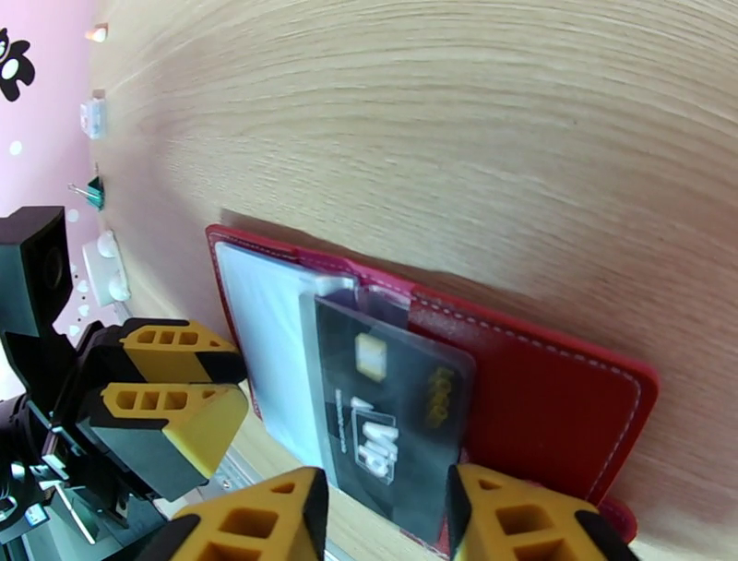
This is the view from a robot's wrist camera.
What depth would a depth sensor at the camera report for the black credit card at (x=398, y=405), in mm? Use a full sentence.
The estimated depth of the black credit card at (x=398, y=405) from the camera is 98 mm.
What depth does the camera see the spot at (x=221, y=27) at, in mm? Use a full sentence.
The spot at (x=221, y=27) has a depth from the camera of 109 mm.
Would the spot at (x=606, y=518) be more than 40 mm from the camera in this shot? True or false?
true
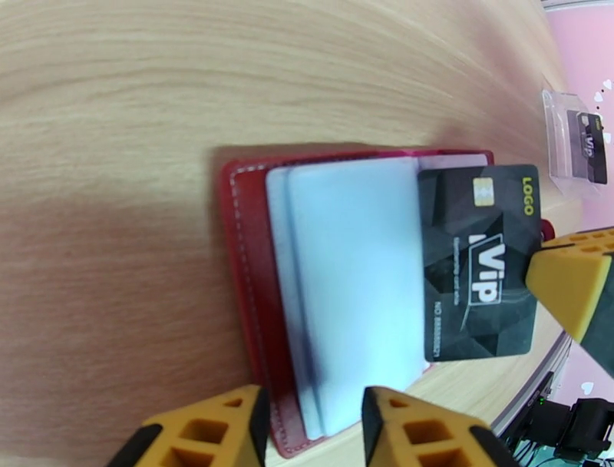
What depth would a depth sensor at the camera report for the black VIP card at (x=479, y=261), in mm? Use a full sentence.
The estimated depth of the black VIP card at (x=479, y=261) from the camera is 119 mm.
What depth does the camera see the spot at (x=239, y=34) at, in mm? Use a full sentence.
The spot at (x=239, y=34) has a depth from the camera of 84 mm.
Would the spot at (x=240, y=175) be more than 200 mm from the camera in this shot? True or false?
false
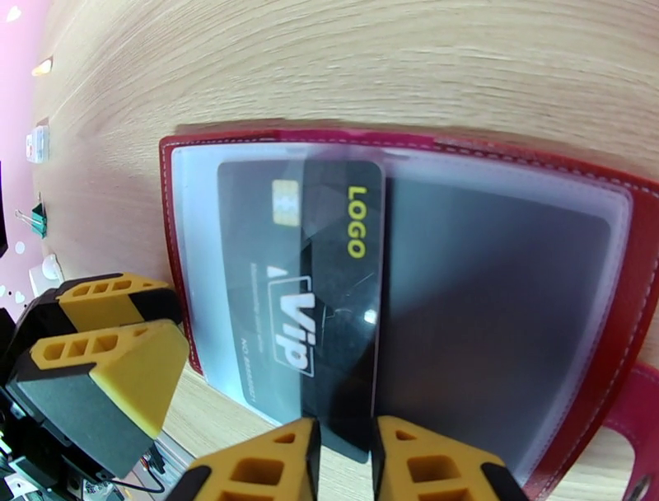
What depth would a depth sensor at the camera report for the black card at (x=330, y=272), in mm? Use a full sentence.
The estimated depth of the black card at (x=330, y=272) from the camera is 86 mm.
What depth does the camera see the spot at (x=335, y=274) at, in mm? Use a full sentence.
The spot at (x=335, y=274) has a depth from the camera of 86 mm.
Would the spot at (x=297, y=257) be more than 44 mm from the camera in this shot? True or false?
true
